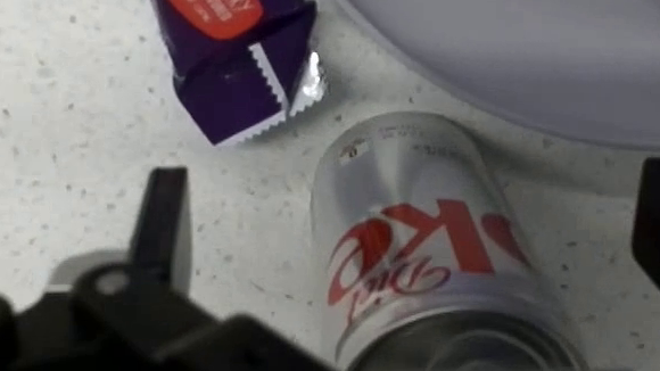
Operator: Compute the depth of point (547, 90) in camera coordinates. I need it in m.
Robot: The camera is 0.247 m from point (547, 90).
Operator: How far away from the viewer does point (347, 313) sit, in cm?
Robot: Depth: 18.5 cm.
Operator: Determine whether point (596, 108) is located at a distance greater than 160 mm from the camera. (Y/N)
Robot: Y.
